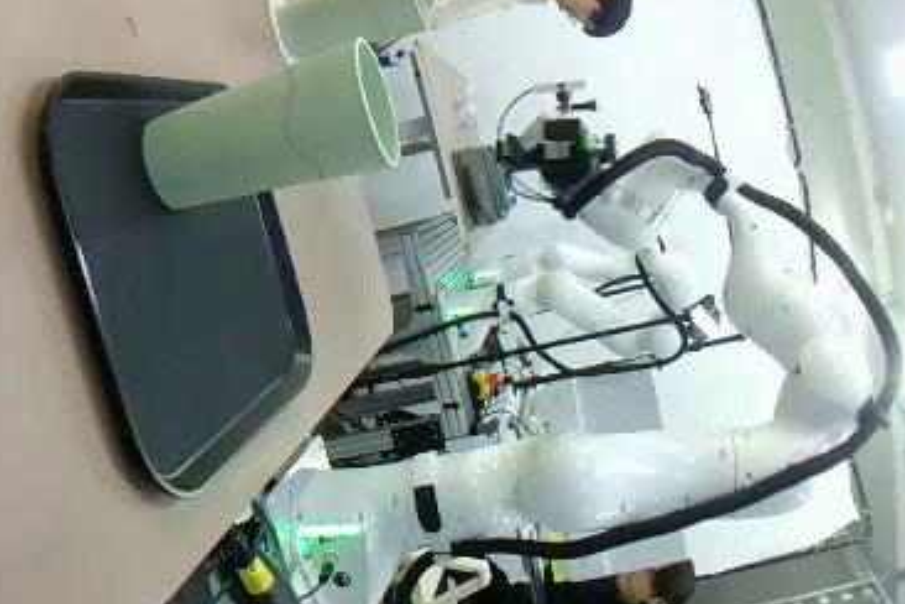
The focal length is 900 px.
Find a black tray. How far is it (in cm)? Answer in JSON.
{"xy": [194, 300], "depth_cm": 62.1}
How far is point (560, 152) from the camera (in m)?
1.094
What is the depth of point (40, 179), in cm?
45.7
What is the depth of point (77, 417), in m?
0.453
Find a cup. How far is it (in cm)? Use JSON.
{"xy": [320, 120], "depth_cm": 51.8}
